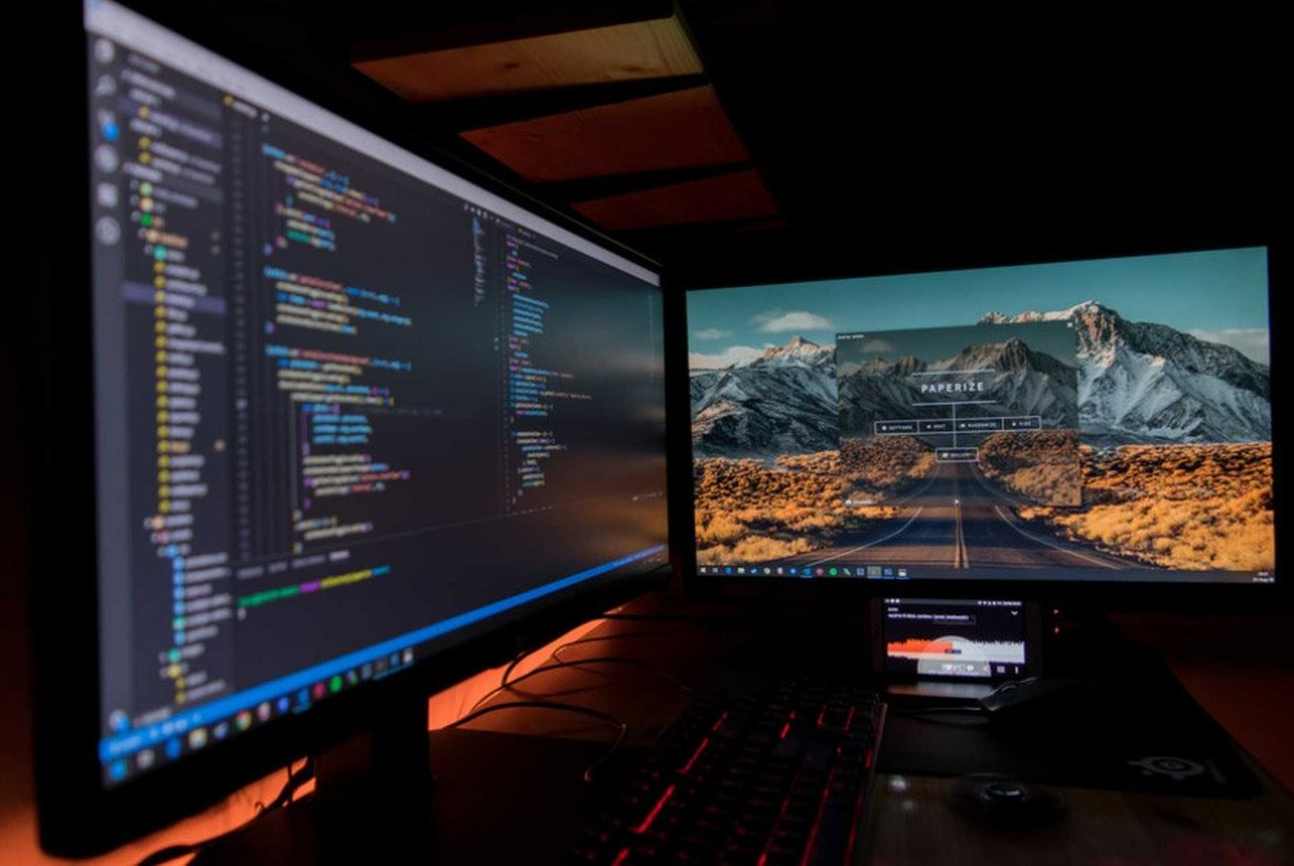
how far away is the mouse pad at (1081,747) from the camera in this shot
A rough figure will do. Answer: Roughly 72 cm
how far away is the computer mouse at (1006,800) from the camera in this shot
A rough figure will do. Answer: Roughly 62 cm
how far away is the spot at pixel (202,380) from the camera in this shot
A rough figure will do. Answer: Roughly 48 cm
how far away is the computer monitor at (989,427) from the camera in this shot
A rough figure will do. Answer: Roughly 93 cm
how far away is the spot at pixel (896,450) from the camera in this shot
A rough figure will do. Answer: Roughly 95 cm
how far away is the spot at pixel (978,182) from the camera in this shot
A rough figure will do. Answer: Roughly 116 cm
